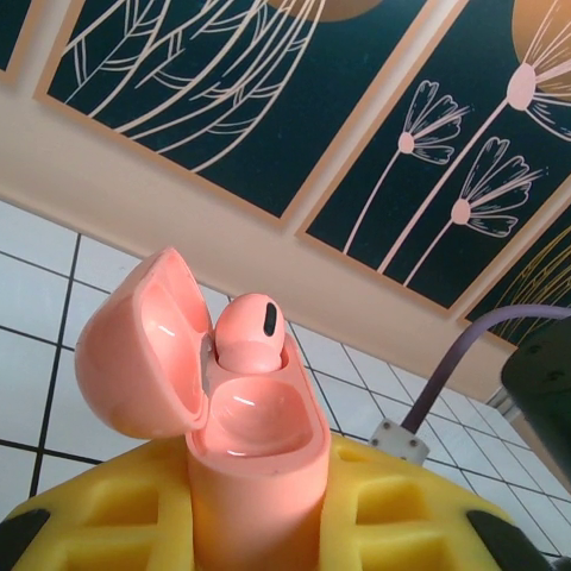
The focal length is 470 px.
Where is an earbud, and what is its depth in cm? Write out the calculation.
Location: (250, 327)
Edge pixels: (215, 333), (283, 333)
Apparent size = 283 - 215 = 68 px
True size ≈ 1.4 cm
Distance = focal length · true size / apparent size = 470 · 1.4 / 68 = 9.7 cm
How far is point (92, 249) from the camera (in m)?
0.517
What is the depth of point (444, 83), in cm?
57.3
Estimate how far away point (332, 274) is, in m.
0.687
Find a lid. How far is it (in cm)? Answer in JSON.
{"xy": [144, 347], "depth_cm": 6.2}
